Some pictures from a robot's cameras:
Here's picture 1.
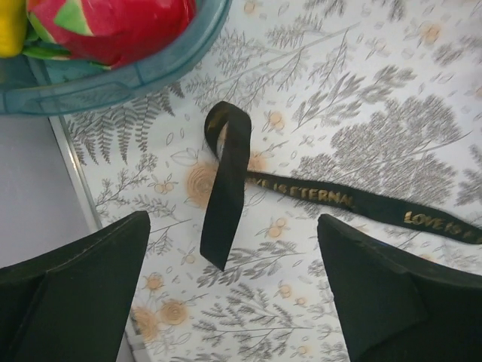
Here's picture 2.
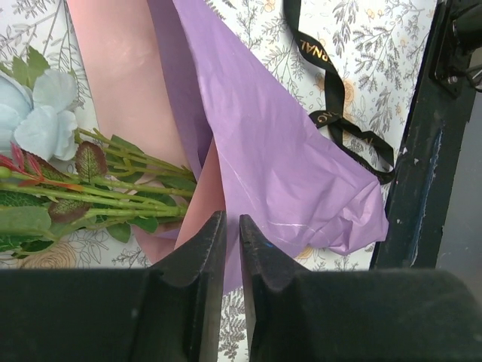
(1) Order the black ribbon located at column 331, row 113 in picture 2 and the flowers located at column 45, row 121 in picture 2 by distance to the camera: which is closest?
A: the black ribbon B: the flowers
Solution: B
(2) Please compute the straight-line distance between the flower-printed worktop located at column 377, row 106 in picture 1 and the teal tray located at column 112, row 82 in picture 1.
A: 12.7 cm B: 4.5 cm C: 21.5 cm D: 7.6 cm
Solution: C
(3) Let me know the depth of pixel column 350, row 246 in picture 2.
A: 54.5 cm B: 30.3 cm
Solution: B
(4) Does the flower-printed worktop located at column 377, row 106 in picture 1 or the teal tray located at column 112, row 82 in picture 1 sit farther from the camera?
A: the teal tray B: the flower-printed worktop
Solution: B
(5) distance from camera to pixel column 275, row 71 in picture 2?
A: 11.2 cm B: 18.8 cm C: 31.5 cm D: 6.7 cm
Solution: C
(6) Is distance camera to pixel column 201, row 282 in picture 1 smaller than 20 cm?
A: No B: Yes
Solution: A
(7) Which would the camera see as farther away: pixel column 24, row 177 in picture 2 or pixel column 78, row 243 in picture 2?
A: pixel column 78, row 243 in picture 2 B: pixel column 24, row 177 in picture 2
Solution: A
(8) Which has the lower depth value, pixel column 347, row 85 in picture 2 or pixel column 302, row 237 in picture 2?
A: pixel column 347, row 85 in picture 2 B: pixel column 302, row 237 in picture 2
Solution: B
